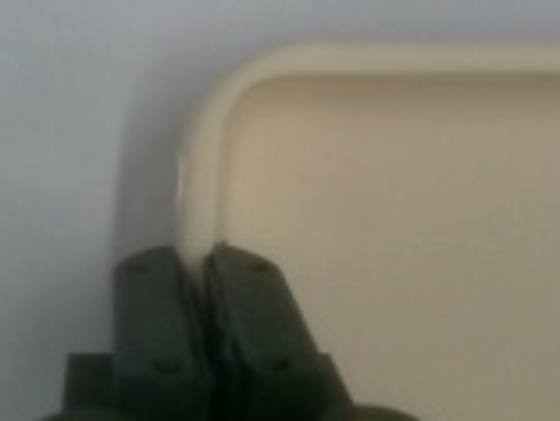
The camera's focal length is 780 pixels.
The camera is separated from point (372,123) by 3.9 in.
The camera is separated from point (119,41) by 4.5 in.
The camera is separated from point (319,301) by 4.1 in.
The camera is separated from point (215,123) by 3.6 in.
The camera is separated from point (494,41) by 5.5 in.
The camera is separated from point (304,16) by 5.0 in.
